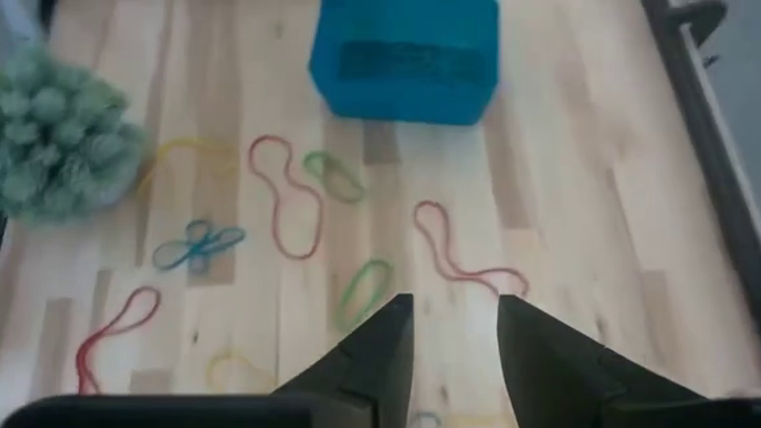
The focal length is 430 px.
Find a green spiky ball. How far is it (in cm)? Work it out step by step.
Pixel: (68, 147)
Edges: (69, 64), (69, 219)
Size in the image = 219 - 64 = 155 px
Real size: about 13.1 cm
Distance from the camera = focal length * real size / size in the image = 430 * 13.1 / 155 = 36.3 cm
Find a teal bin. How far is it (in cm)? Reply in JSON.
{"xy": [404, 61], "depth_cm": 48.9}
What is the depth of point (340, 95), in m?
0.434
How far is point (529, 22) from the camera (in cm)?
51.4
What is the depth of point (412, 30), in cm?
48.5
